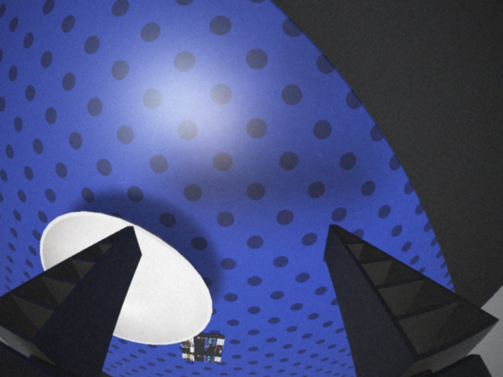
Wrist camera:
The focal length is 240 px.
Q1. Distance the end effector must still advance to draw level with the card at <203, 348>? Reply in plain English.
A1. The approach-axis offset between the TCP and the card at <203, 348> is 0.063 meters.

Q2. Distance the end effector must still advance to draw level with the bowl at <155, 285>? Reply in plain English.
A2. The approach-axis offset between the TCP and the bowl at <155, 285> is 0.059 meters.

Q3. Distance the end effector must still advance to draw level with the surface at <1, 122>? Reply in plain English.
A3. The approach-axis offset between the TCP and the surface at <1, 122> is 0.057 meters.

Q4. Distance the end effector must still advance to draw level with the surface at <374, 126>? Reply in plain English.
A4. The approach-axis offset between the TCP and the surface at <374, 126> is 0.074 meters.

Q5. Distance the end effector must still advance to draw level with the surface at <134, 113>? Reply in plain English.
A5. The approach-axis offset between the TCP and the surface at <134, 113> is 0.065 meters.

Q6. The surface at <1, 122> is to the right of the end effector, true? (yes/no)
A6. No

